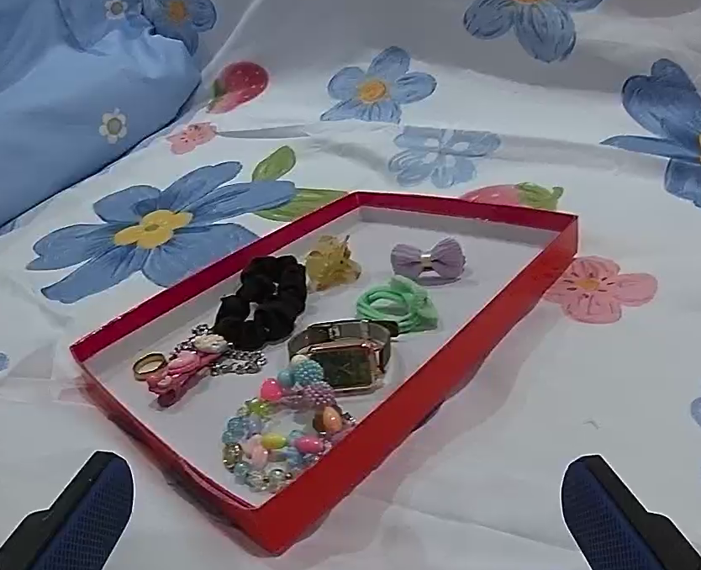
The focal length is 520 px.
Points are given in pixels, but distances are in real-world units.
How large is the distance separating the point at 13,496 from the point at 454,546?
179mm

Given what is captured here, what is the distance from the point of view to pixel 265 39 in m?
0.701

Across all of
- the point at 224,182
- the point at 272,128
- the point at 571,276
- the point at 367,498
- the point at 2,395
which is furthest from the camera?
the point at 272,128

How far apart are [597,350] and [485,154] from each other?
0.955ft

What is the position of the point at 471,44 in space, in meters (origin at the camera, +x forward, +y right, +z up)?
(0.560, 0.145, 0.287)

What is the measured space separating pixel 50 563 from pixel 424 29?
645 millimetres

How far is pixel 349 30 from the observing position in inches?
24.85

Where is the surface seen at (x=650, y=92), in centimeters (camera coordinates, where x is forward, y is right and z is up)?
(48.2, 33.5, 21.9)

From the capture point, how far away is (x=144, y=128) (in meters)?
0.722

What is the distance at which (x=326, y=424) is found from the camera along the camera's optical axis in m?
0.216

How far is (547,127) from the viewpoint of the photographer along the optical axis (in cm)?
51.1

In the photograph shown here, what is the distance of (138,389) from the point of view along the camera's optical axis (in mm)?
291

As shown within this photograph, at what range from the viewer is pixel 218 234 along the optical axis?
1.495 ft

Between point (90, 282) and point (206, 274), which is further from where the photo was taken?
point (90, 282)

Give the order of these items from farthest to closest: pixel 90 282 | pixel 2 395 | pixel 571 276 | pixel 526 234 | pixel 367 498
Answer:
pixel 90 282, pixel 526 234, pixel 571 276, pixel 2 395, pixel 367 498

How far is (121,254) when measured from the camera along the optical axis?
0.462 meters

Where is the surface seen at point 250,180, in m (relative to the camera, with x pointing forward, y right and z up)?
(0.560, -0.111, 0.116)

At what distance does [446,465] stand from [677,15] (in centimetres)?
56.6

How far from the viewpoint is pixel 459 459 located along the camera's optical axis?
0.666 feet

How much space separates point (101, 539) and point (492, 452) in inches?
6.39

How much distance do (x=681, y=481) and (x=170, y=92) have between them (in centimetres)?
81.0

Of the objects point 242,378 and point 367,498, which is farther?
point 242,378

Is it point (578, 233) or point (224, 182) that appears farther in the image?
point (224, 182)
